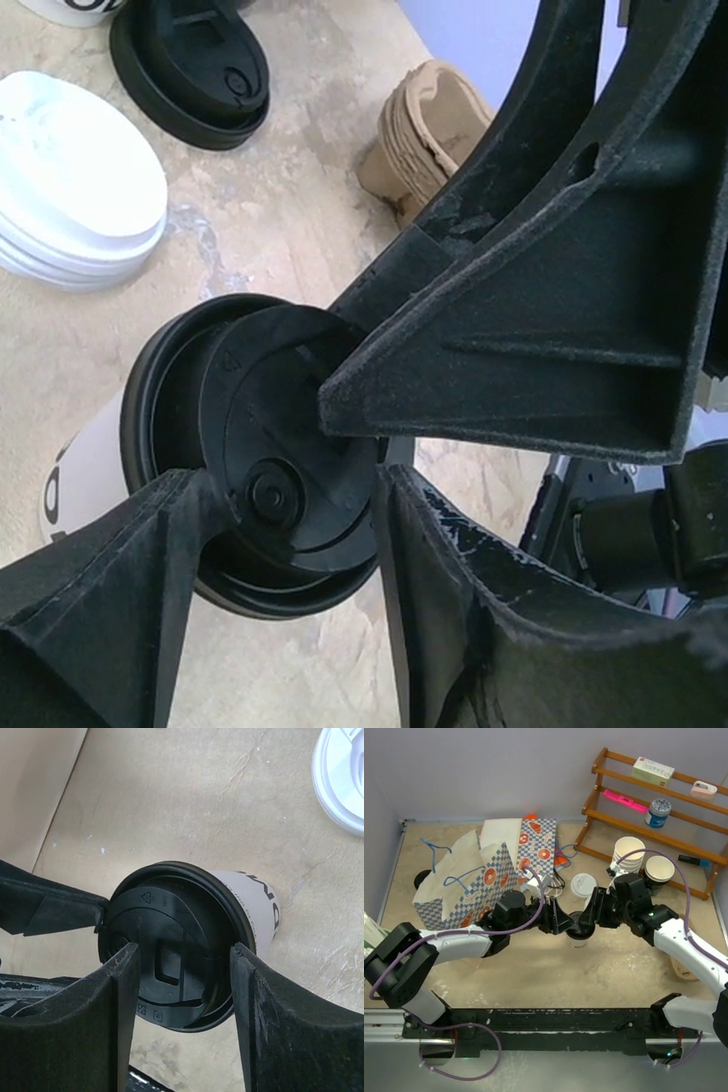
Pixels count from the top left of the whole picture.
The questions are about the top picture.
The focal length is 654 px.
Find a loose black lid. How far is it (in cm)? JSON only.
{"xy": [194, 69], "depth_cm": 32.1}
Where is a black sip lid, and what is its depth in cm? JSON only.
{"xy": [255, 440], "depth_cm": 15.8}
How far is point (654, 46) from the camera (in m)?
0.11
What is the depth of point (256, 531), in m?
0.15
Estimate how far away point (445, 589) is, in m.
0.08
